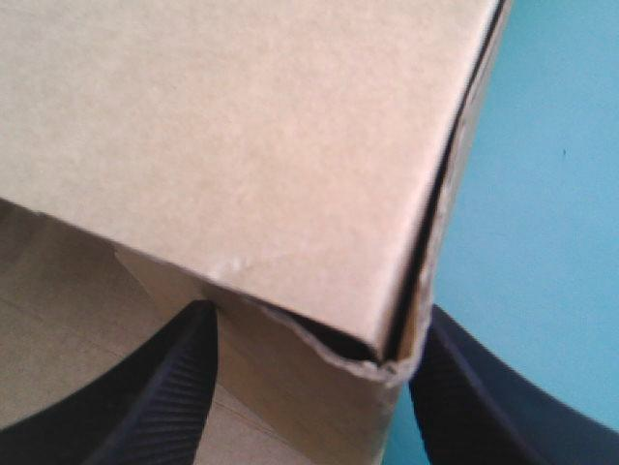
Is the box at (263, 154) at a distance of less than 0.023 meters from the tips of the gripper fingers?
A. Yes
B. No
B. No
